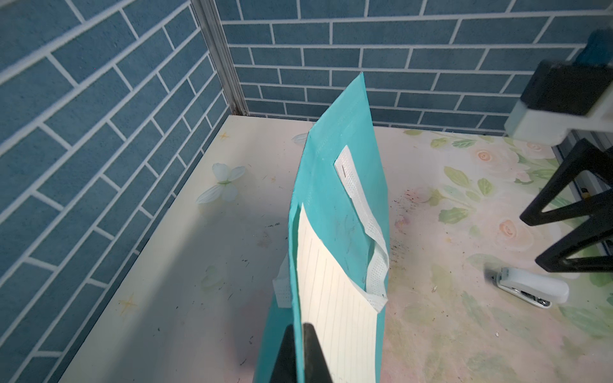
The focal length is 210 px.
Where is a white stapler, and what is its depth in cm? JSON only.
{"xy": [541, 290], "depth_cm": 27.0}
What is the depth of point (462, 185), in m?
0.39
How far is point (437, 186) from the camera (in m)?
0.39
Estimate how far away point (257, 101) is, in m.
0.58
